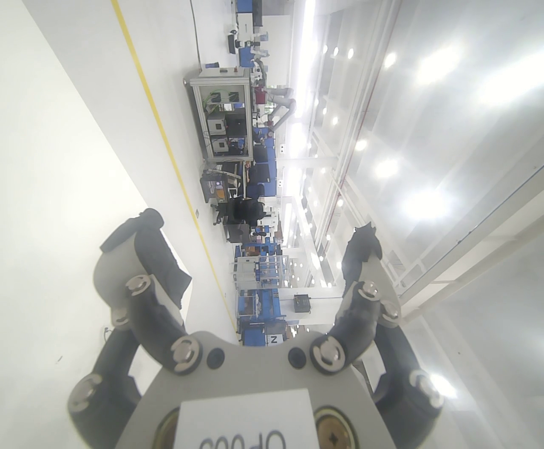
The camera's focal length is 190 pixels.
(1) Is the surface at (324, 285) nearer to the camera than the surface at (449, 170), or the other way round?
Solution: The surface at (449, 170).
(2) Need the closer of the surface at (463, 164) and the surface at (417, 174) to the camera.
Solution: The surface at (463, 164).
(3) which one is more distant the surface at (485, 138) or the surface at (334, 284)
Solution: The surface at (334, 284).
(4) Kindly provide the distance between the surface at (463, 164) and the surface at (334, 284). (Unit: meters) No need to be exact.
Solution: 5.0 m.
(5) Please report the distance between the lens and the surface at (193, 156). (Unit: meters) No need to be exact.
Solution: 2.8 m.
